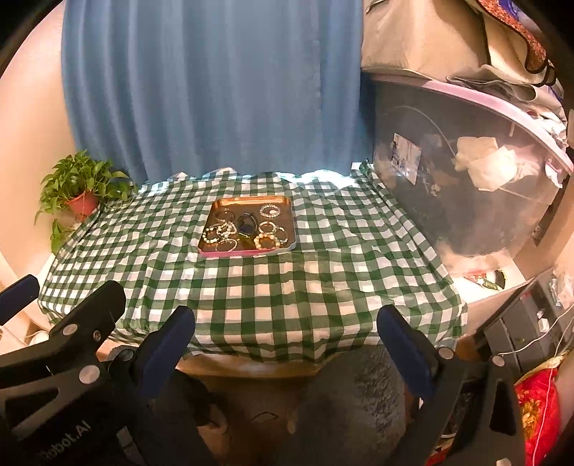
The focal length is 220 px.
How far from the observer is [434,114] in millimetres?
355

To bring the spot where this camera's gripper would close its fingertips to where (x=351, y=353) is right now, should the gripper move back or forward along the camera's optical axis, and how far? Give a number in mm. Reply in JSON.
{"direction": "forward", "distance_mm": 246}

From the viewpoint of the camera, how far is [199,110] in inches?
26.17

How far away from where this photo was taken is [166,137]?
72.8cm

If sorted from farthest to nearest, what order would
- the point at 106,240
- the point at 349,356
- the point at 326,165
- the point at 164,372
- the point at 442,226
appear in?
1. the point at 326,165
2. the point at 106,240
3. the point at 442,226
4. the point at 349,356
5. the point at 164,372

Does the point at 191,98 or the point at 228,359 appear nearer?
the point at 228,359

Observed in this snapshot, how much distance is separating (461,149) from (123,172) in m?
1.16

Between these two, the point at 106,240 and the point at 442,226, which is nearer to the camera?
the point at 442,226

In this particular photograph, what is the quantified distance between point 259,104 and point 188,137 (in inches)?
11.74

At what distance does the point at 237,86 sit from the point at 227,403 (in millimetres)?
1146

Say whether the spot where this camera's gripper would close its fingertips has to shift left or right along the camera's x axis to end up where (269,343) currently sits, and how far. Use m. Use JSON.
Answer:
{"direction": "left", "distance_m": 0.032}

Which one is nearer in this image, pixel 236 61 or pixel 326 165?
pixel 236 61

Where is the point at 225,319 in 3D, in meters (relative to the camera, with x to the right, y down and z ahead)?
(-0.120, 0.151, 0.405)

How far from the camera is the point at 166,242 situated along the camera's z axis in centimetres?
56.1

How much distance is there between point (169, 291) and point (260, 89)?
2.198ft

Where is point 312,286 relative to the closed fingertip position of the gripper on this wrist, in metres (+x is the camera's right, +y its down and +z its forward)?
(0.055, 0.054, 0.331)

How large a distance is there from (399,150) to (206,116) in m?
0.69

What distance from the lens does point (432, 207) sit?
0.46 metres

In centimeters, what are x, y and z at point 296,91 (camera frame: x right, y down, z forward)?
(3.4, -50.2, 60.3)

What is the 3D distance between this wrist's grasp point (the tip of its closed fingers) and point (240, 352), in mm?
367

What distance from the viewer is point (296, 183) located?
81.2cm

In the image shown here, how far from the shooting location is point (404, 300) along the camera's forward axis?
1.357 feet

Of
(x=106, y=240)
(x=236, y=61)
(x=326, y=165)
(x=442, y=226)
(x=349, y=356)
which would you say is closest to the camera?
(x=349, y=356)

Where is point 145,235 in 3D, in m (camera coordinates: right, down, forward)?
(-0.445, -0.025, 0.594)

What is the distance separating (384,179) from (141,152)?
0.96 metres

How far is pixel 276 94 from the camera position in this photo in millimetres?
614

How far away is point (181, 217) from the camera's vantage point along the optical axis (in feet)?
2.15
